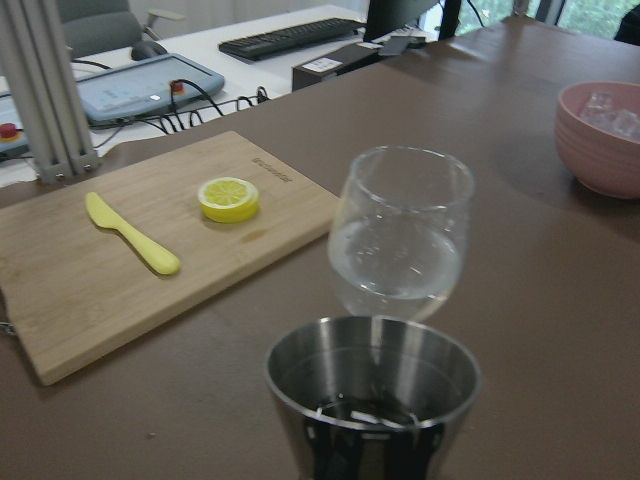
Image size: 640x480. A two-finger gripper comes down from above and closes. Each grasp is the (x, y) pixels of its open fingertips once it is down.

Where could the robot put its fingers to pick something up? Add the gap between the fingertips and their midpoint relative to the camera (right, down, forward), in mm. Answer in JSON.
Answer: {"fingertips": [[189, 208], [267, 201]], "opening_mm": 85, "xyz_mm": [-101, -42, 513]}

